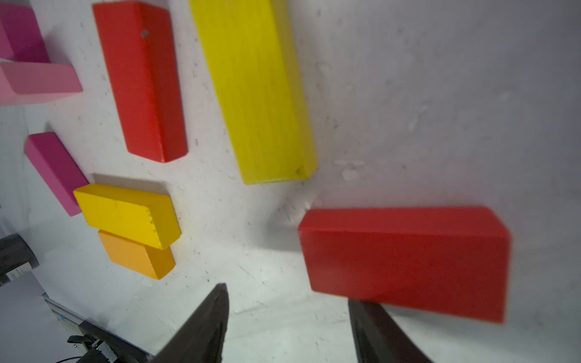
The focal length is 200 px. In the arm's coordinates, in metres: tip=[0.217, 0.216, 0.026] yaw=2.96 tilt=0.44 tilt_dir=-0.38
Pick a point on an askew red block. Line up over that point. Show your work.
Askew red block: pixel (424, 259)
Spot straight below the gripper: (299, 271)
Error right in the image ~ 0.046 m
Error up in the image ~ 0.038 m
Image right, in the arm's axes = (cos(yaw), sin(yaw)) = (cos(2.96), sin(2.96)) = (-0.984, 0.181)
Image up, in the arm's axes = (-sin(yaw), cos(yaw)) = (-0.181, -0.984)
Move = error right * image right + error up * image up = 0.046 * (-0.984, 0.181) + 0.038 * (-0.181, -0.984) = (-0.052, -0.029) m
New position = tip + move = (0.217, 0.216) + (-0.052, -0.029) = (0.165, 0.187) m
Length of the move = sqrt((-0.052)**2 + (-0.029)**2) = 0.060 m
Lined up already (within 0.02 m)? 0.060 >= 0.02, so no
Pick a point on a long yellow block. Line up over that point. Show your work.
Long yellow block: pixel (136, 214)
Spot straight below the gripper: (299, 271)
Error right in the image ~ -0.103 m
Error up in the image ~ 0.016 m
Image right, in the arm's axes = (cos(yaw), sin(yaw)) = (cos(2.96), sin(2.96)) = (-0.984, 0.181)
Image up, in the arm's axes = (-sin(yaw), cos(yaw)) = (-0.181, -0.984)
Move = error right * image right + error up * image up = -0.103 * (-0.984, 0.181) + 0.016 * (-0.181, -0.984) = (0.098, -0.034) m
New position = tip + move = (0.217, 0.216) + (0.098, -0.034) = (0.315, 0.182) m
Length of the move = sqrt(0.098**2 + (-0.034)**2) = 0.104 m
Lined up already (within 0.02 m)? 0.104 >= 0.02, so no
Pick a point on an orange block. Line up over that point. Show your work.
Orange block: pixel (150, 261)
Spot straight below the gripper: (299, 271)
Error right in the image ~ -0.103 m
Error up in the image ~ -0.019 m (measured parallel to the ground, though from here the point appears above the landing spot)
Image right, in the arm's axes = (cos(yaw), sin(yaw)) = (cos(2.96), sin(2.96)) = (-0.984, 0.181)
Image up, in the arm's axes = (-sin(yaw), cos(yaw)) = (-0.181, -0.984)
Move = error right * image right + error up * image up = -0.103 * (-0.984, 0.181) + (-0.019) * (-0.181, -0.984) = (0.105, 0.000) m
New position = tip + move = (0.217, 0.216) + (0.105, 0.000) = (0.322, 0.216) m
Length of the move = sqrt(0.105**2 + 0.000**2) = 0.105 m
Lined up already (within 0.02 m)? 0.105 >= 0.02, so no
